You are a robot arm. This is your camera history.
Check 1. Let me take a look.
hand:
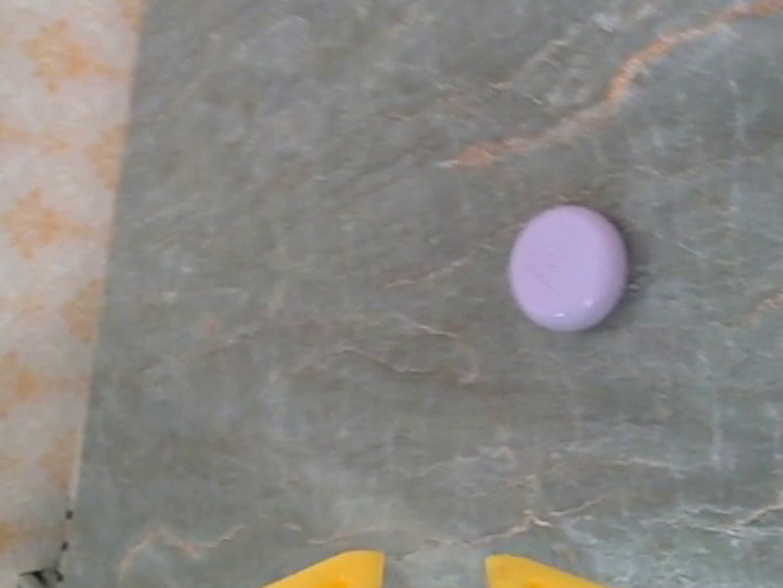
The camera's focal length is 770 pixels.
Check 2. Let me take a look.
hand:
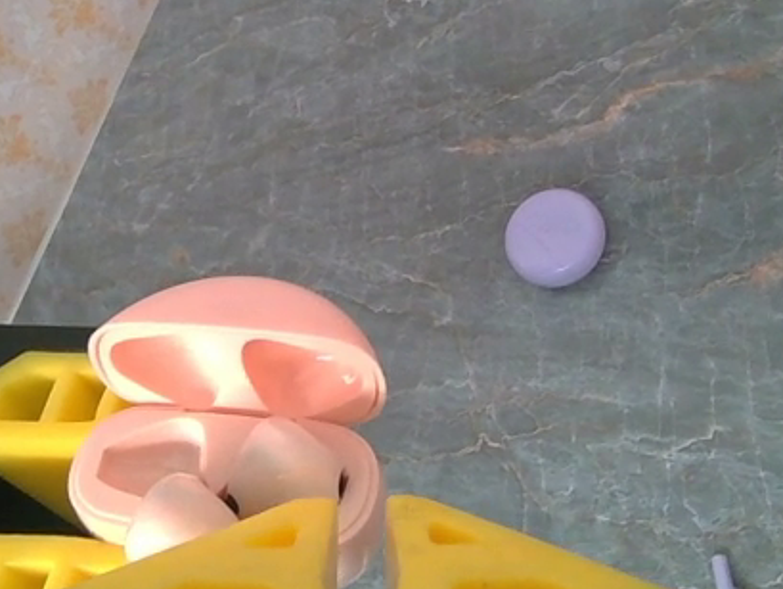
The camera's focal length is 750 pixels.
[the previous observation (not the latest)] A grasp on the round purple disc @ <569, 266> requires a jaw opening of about 2 in.
